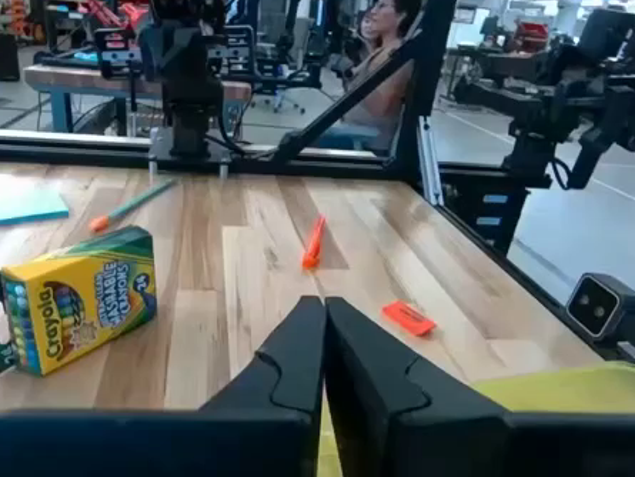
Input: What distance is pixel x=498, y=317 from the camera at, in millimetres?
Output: 449 mm
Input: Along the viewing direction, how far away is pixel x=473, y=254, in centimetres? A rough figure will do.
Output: 57 cm
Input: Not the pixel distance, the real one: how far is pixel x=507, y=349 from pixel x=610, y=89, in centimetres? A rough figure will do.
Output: 56 cm
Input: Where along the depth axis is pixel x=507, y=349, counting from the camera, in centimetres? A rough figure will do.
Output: 41 cm
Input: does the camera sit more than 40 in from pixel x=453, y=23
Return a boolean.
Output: False
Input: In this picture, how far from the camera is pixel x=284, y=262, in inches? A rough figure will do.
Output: 19 in
